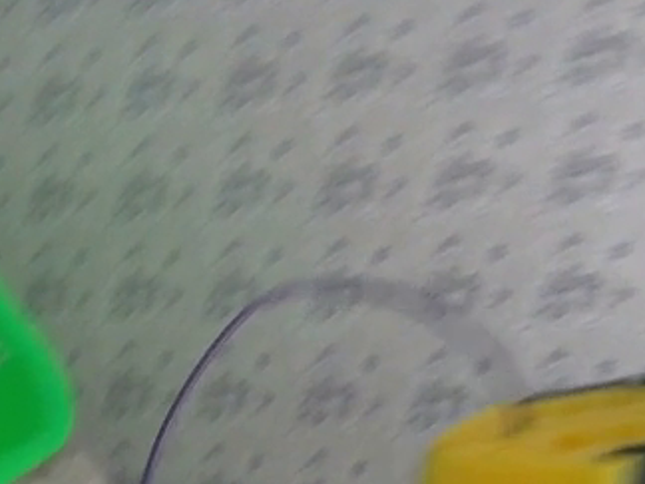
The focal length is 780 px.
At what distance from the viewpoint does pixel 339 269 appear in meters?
0.630

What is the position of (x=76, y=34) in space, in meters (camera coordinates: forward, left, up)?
(0.659, 0.211, 0.178)

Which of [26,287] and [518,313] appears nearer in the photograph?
[518,313]

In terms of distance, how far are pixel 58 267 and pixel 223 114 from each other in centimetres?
19.9

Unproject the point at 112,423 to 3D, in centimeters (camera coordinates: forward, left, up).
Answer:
(66.3, 18.4, -15.9)

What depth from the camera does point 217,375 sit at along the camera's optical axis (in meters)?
0.648

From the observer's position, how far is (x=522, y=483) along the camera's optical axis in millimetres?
156

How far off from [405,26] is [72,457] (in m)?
0.420

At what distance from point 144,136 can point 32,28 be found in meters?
0.142

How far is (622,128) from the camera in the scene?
59.5cm

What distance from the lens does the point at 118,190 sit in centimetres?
65.7

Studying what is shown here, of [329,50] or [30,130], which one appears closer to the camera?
[329,50]

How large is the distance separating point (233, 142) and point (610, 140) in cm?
28.4

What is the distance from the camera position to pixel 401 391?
2.049 ft

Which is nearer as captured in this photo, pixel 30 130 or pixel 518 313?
pixel 518 313

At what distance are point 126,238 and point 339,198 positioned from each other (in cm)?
18.5

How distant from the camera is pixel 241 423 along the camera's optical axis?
64.6 cm

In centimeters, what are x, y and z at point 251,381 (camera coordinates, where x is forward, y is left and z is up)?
(64.3, 5.9, -11.6)

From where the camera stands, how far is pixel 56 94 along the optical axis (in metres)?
0.664

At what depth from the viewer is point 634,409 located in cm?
18.2

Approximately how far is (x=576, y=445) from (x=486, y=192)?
0.458 m
